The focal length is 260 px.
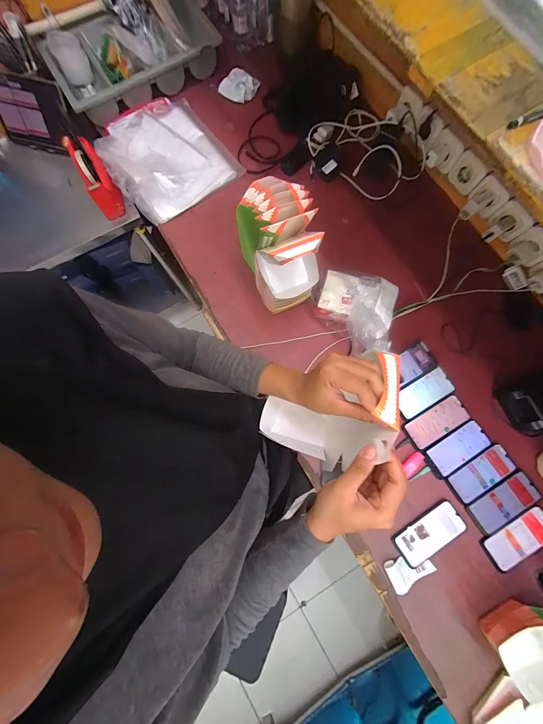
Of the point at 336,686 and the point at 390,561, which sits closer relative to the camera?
the point at 390,561

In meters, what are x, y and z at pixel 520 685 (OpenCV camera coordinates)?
(0.502, 0.651, 0.520)

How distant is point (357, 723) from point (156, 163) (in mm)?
2324

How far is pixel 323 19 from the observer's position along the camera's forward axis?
2.635 feet

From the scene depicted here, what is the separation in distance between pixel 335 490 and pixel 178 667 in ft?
0.626

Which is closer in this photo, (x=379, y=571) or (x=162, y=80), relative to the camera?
(x=379, y=571)

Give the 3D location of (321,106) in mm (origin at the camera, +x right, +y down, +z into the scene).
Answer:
(157, -795, 804)

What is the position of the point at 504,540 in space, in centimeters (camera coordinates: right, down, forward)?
(54.3, 41.5, 60.2)

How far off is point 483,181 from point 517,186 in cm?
47.0

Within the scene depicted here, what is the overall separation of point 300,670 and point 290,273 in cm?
183.6

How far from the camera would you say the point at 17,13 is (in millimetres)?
695

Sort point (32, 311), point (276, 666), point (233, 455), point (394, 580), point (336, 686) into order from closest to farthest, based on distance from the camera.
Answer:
point (32, 311), point (233, 455), point (394, 580), point (336, 686), point (276, 666)

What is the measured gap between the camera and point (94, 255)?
3.696 feet

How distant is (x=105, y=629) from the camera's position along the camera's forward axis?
0.165m

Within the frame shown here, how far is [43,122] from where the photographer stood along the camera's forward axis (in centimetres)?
79.2

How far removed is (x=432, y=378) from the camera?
0.670 m

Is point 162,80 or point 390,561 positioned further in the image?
point 162,80

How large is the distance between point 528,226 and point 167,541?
0.939 m

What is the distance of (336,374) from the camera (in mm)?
295

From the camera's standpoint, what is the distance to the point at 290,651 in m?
1.329

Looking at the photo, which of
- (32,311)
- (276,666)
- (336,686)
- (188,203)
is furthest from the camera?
(276,666)

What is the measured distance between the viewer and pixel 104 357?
22.2cm

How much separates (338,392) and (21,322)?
0.981ft
